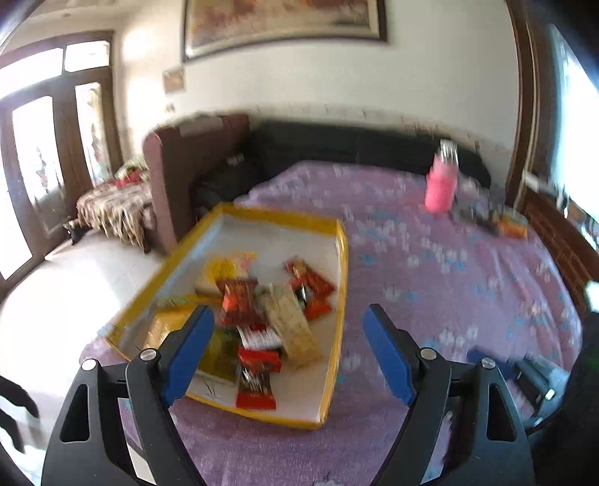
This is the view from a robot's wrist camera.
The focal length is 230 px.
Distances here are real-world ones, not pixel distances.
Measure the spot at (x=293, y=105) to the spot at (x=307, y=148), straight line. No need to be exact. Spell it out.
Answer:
forty-six centimetres
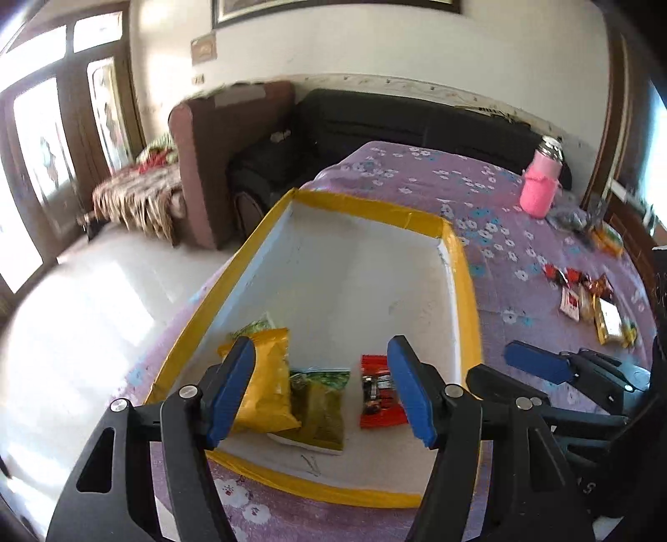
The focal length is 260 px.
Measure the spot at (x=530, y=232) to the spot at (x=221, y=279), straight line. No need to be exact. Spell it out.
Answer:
fifty-one centimetres
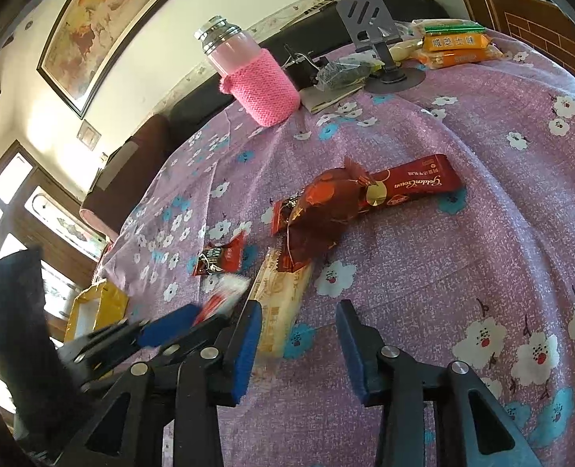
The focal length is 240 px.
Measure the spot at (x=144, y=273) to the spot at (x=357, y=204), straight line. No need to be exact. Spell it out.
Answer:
thirty-one centimetres
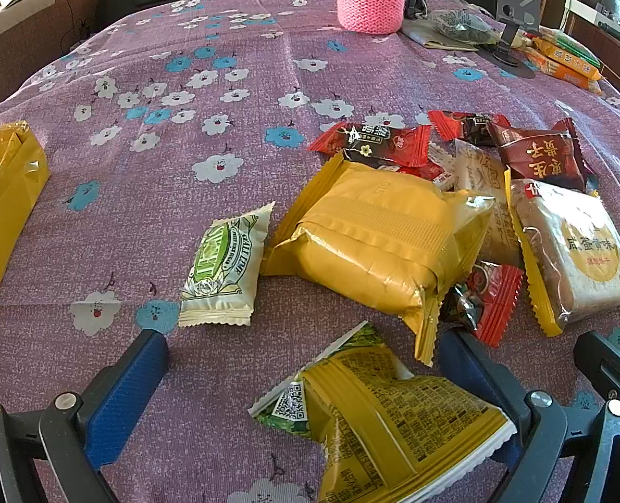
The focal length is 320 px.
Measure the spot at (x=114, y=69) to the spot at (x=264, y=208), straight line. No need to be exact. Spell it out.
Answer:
twenty-two centimetres
